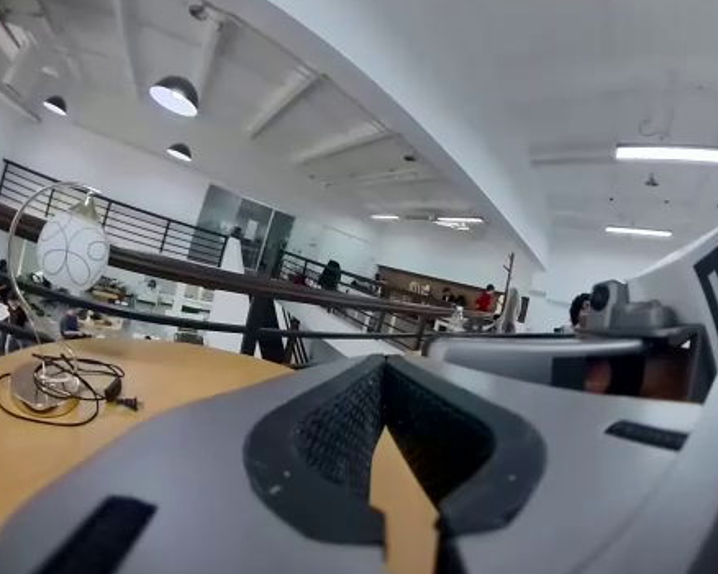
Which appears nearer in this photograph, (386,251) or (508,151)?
(508,151)

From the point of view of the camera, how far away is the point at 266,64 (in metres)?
2.64

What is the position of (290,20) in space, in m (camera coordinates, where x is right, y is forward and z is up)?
(-0.361, 0.734, 1.220)

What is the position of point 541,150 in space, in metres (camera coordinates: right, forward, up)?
(2.669, 2.663, 1.898)

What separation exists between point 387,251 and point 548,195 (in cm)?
411.4

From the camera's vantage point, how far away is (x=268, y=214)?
19.341 ft

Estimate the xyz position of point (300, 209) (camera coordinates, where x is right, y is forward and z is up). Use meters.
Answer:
(-1.519, 6.046, 1.958)

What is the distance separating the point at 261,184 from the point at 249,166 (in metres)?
0.51

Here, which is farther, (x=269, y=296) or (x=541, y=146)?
(x=541, y=146)

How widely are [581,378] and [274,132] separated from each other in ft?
19.18

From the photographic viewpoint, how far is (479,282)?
18.451ft

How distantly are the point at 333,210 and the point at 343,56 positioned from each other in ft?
17.76

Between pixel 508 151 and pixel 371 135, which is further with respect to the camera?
pixel 371 135

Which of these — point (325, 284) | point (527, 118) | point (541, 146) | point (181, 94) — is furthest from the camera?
point (325, 284)

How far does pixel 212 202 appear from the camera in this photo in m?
5.06

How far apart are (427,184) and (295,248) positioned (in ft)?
11.63

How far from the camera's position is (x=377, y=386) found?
10.7 centimetres

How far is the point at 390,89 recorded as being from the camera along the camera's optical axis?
1166 mm

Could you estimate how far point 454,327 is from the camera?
139.7 centimetres

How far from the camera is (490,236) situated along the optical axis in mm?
5502

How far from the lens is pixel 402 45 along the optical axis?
3.710 ft

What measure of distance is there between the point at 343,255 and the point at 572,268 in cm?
562.4

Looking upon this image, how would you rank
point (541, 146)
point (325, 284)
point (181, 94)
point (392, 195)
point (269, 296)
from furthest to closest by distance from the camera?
point (392, 195) → point (325, 284) → point (541, 146) → point (181, 94) → point (269, 296)
